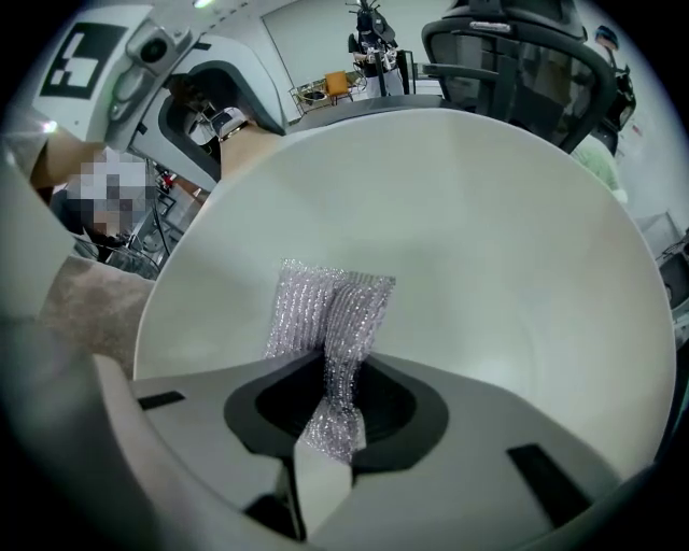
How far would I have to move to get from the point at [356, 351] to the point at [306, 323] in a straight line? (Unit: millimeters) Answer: about 41 millimeters
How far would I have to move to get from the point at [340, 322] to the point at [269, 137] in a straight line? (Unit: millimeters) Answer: about 143 millimeters
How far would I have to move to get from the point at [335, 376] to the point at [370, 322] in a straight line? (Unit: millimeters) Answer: about 41 millimeters
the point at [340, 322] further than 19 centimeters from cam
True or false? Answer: false
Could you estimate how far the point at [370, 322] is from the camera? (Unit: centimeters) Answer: about 9.4 centimeters
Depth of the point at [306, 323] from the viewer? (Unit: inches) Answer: about 4.4 inches
